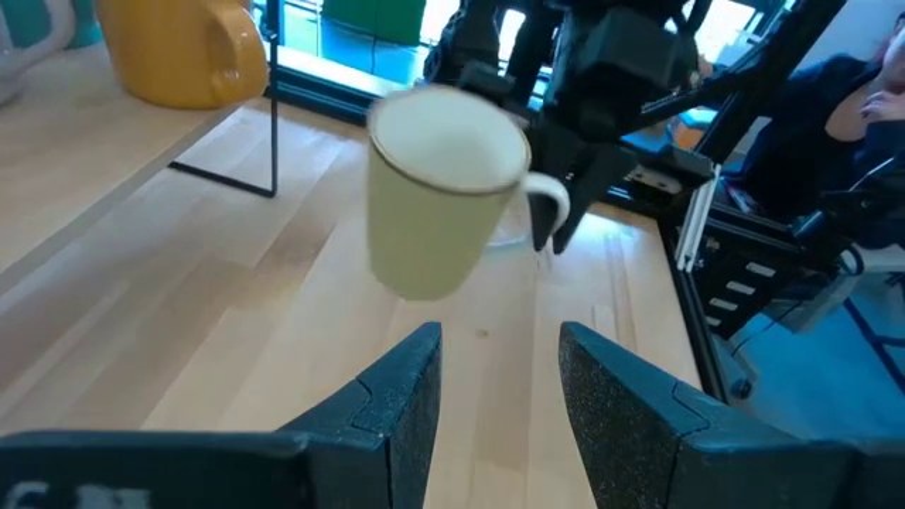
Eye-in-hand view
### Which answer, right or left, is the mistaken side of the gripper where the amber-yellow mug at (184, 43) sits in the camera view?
right

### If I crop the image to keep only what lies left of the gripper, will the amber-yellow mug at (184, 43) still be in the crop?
yes

